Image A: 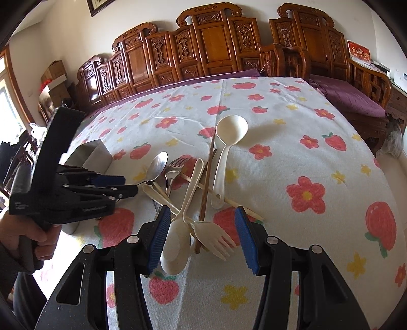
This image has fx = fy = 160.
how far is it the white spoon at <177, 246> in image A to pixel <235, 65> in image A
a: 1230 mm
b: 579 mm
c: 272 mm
a: 1230 mm
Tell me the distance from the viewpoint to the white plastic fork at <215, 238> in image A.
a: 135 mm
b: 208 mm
a: 135 mm
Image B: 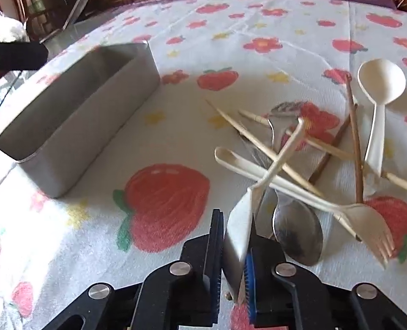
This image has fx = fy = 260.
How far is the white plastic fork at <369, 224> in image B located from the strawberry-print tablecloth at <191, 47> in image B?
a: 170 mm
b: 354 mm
b: 354 mm
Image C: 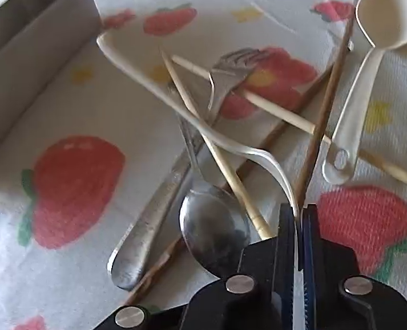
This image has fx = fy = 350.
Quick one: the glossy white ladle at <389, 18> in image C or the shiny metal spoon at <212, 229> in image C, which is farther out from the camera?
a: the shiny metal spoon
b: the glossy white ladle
b: the glossy white ladle
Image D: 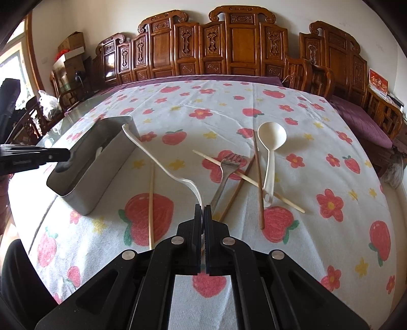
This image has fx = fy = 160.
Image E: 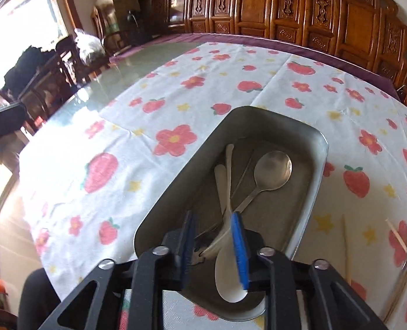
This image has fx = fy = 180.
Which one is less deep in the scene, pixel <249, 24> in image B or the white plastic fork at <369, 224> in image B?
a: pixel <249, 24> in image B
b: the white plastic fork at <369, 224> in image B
b: the white plastic fork at <369, 224> in image B
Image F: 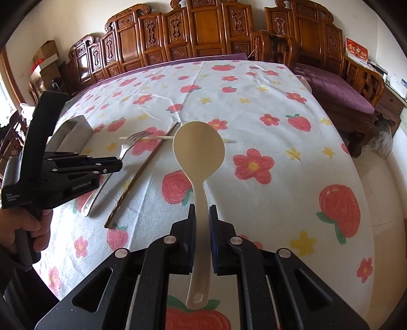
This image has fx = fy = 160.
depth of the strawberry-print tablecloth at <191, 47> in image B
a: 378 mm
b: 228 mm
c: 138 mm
a: 378 mm
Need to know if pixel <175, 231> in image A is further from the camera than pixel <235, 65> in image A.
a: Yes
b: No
b: No
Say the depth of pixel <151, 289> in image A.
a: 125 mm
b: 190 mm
a: 125 mm
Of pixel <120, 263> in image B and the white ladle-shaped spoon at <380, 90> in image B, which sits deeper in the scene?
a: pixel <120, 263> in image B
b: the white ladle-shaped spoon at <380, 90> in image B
b: the white ladle-shaped spoon at <380, 90> in image B
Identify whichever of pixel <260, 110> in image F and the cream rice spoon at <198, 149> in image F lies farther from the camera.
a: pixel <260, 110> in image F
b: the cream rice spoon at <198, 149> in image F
a: pixel <260, 110> in image F
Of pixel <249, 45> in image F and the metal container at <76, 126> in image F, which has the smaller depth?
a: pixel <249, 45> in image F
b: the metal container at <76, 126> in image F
b: the metal container at <76, 126> in image F
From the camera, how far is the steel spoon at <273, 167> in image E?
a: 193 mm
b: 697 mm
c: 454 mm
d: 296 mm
a: 193 mm
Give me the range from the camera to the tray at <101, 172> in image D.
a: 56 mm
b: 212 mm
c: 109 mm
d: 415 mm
b: 212 mm
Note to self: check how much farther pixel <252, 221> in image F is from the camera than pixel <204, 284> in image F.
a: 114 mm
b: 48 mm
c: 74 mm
c: 74 mm
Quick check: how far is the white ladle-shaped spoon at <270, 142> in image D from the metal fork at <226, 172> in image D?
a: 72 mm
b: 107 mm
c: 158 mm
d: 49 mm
b: 107 mm
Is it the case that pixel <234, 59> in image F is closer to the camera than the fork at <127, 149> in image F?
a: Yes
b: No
b: No
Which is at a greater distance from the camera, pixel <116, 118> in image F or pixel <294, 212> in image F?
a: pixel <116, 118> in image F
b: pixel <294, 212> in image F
a: pixel <116, 118> in image F
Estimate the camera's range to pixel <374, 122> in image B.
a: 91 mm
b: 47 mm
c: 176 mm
c: 176 mm
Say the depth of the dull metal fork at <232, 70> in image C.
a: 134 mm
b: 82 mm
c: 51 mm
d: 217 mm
d: 217 mm
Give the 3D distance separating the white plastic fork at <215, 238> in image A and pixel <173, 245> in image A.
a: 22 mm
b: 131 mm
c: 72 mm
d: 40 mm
d: 40 mm
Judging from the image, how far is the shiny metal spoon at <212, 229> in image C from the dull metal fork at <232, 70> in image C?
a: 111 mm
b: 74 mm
a: 111 mm
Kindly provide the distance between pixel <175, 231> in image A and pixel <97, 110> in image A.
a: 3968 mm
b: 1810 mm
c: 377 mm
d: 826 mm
b: 1810 mm
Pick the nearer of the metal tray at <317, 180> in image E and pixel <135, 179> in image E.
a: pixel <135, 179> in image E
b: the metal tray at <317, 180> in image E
b: the metal tray at <317, 180> in image E
